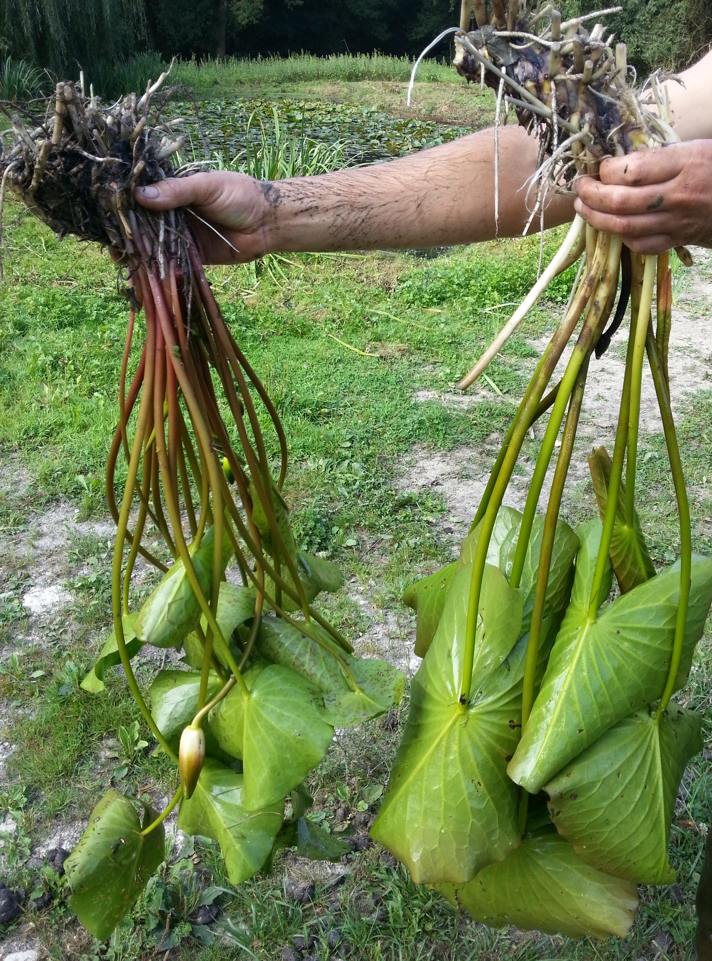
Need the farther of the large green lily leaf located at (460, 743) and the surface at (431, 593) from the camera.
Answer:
surface at (431, 593)
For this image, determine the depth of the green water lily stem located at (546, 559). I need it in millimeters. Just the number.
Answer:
838
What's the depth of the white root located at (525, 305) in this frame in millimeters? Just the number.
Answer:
875
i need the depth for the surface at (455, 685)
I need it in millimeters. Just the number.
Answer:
879
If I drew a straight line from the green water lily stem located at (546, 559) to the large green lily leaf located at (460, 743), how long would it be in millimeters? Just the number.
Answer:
161
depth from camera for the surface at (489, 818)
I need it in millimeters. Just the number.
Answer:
867
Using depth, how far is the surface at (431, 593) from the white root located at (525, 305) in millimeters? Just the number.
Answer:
291
